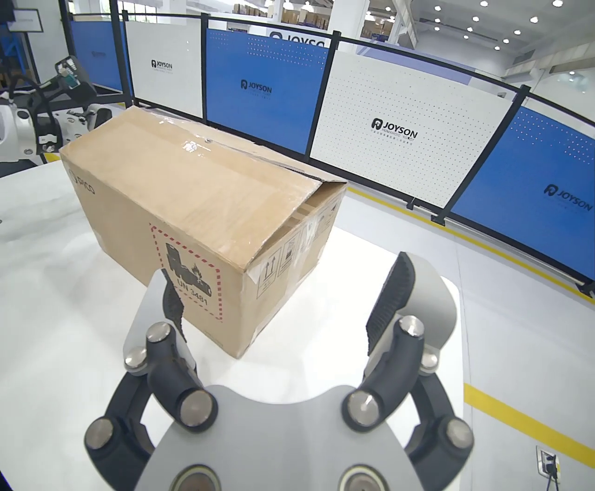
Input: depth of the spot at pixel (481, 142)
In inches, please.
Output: Around 68.9in
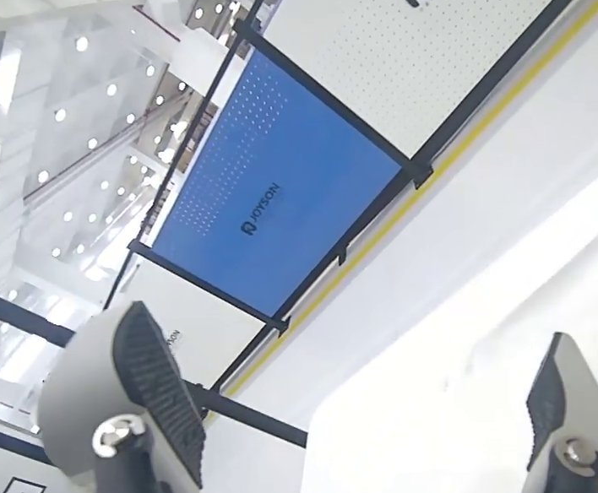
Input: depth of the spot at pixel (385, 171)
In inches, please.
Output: Around 90.2in
